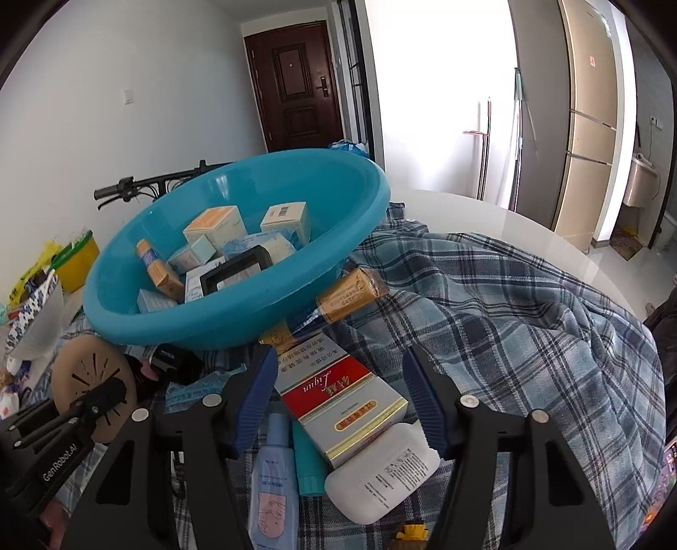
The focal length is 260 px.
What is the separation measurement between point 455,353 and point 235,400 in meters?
0.16

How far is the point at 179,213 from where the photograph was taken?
1.091 feet

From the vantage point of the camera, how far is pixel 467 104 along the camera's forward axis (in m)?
1.11

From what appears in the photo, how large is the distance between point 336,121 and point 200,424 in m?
4.23

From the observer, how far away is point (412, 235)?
11.30 inches

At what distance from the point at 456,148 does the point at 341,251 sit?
157.9 centimetres

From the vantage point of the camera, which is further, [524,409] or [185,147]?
[185,147]

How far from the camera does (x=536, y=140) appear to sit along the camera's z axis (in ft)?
3.45

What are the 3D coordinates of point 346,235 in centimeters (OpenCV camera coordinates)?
(0.6, -2.8, 15.5)

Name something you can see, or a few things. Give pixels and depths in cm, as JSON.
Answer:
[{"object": "light blue tube", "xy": [271, 474], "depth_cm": 12.3}, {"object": "plaid cloth", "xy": [529, 330], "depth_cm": 15.7}, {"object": "white bottle", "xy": [381, 478], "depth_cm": 9.9}]

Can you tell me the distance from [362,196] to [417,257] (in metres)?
0.09

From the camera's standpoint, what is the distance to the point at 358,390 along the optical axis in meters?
0.14

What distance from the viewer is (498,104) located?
107.7cm

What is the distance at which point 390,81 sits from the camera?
1054 mm

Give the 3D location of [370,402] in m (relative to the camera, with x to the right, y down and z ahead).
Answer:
(0.019, 0.067, 0.135)

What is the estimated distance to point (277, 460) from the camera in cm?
12.9

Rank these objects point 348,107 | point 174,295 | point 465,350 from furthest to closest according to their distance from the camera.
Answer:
1. point 348,107
2. point 174,295
3. point 465,350

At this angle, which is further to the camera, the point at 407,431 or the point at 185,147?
the point at 185,147
